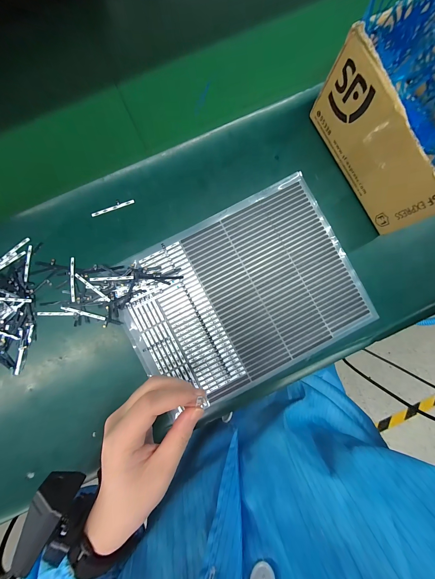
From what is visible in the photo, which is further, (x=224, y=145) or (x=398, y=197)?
(x=224, y=145)

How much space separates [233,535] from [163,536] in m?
0.068

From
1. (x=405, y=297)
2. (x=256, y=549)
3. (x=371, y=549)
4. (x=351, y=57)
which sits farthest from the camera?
(x=405, y=297)

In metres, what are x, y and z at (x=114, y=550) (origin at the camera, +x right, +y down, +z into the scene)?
(-0.084, 0.215, 0.180)

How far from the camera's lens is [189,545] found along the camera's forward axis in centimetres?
18.7

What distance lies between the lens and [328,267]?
302mm

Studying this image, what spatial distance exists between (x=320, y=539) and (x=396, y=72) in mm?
539

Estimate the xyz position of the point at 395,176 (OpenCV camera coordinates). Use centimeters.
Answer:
(19.8, -12.5, 24.2)

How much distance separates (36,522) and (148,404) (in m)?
0.138

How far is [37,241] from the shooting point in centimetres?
29.9

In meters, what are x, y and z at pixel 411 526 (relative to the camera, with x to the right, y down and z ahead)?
(0.130, 0.159, 0.146)

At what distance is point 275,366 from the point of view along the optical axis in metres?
0.293

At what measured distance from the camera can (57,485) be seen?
186 mm

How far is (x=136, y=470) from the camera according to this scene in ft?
0.557

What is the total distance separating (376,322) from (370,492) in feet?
0.658

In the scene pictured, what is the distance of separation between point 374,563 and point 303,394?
0.498 ft

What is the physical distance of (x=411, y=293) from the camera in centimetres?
30.6

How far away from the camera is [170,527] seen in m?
0.202

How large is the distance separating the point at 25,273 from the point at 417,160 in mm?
476

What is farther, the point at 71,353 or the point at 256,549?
the point at 71,353

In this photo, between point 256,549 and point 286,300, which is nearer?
point 256,549

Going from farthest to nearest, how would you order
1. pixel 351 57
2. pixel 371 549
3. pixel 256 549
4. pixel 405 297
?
pixel 405 297
pixel 351 57
pixel 256 549
pixel 371 549

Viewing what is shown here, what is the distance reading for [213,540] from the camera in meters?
0.178
